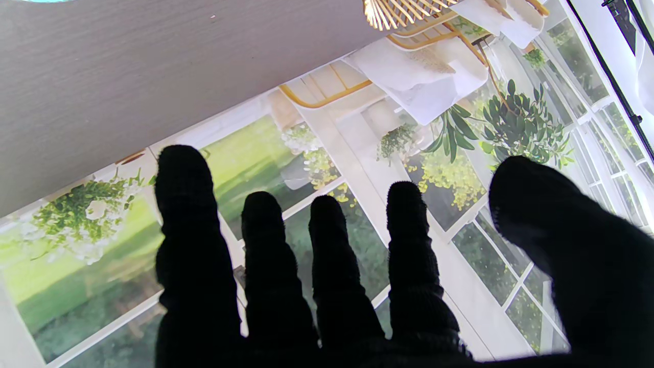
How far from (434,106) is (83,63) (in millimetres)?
585

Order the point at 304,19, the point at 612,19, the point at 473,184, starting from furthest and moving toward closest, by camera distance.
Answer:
the point at 612,19, the point at 473,184, the point at 304,19

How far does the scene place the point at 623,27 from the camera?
1414mm

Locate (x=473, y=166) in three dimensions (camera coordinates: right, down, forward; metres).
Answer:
(0.324, -0.035, 0.645)

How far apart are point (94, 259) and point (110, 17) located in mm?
389

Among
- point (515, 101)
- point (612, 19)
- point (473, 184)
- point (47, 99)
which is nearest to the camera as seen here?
point (47, 99)

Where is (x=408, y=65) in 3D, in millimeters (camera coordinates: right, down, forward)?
(167, -259, 622)

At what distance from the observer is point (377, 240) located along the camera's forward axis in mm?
523

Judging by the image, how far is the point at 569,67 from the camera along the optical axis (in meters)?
1.04

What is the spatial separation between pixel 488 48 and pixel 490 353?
775 mm

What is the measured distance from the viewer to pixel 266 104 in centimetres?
53.3

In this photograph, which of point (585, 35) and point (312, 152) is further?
point (585, 35)

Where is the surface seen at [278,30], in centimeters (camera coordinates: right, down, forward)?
(-7.3, -19.9, 36.7)

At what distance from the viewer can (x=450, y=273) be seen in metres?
0.55

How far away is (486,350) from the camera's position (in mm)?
516

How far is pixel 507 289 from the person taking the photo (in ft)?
1.91

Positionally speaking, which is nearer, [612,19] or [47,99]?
[47,99]

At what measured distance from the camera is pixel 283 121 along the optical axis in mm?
529

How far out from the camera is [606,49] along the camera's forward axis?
1.34 m

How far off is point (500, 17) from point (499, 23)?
34 millimetres

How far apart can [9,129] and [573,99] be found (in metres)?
1.39

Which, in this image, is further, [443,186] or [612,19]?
[612,19]

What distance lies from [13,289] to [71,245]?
0.09 meters
